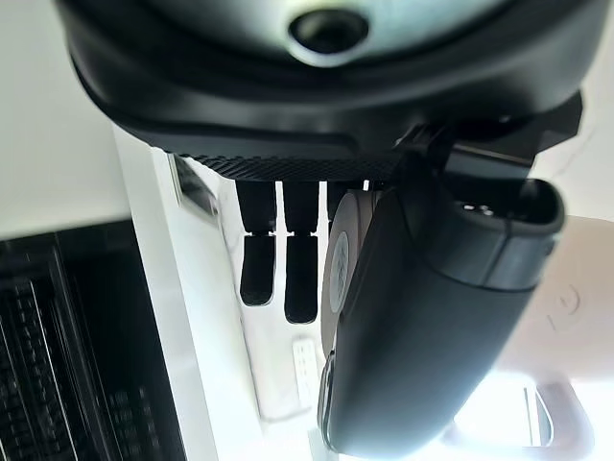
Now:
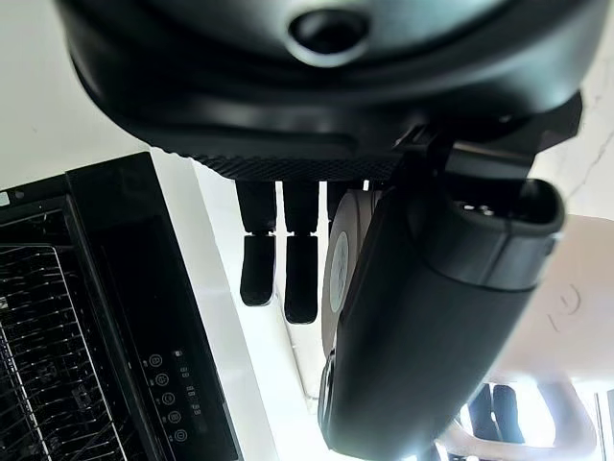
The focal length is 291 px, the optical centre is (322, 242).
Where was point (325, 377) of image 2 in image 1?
on the gripper
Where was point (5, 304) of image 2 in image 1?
out of view
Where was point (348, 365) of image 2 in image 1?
on the gripper
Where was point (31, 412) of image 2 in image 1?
out of view
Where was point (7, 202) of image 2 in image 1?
out of view
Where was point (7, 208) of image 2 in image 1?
out of view
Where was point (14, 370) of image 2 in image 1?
out of view
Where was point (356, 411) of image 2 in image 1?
on the gripper
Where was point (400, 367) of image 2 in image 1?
on the gripper
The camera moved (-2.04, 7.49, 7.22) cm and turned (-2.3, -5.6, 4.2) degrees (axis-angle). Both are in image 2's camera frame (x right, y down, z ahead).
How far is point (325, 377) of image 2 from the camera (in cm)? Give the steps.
In image 1: it moves with the camera, so can't triangulate
Estimated depth ≈ 9.5 cm
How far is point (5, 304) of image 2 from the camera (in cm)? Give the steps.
In image 1: out of view, so can't triangulate
Estimated depth ≈ 31.5 cm
